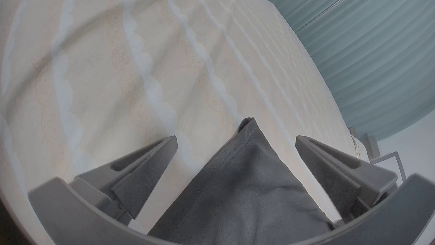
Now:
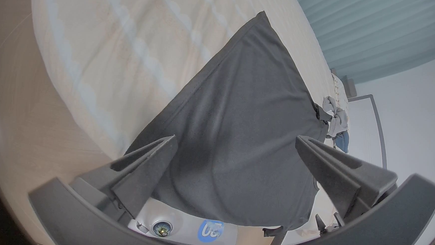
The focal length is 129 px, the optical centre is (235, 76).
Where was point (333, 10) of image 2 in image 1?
[350, 62]
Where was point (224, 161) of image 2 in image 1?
out of view
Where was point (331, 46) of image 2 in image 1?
[348, 103]
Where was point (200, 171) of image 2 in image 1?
out of view
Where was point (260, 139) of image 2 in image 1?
out of view
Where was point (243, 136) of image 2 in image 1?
out of view
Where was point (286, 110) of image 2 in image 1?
out of view
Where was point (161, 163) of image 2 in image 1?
on the gripper
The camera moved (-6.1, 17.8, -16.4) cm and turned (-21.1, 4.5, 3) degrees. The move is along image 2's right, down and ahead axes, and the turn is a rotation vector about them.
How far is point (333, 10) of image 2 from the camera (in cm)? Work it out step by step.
Same point in image 1: (350, 62)
Lens distortion: too large to triangulate
Depth by eye ≈ 116.2 cm
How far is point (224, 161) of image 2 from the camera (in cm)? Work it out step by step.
Same point in image 1: out of view, so can't triangulate
Depth by eye ≈ 15.2 cm
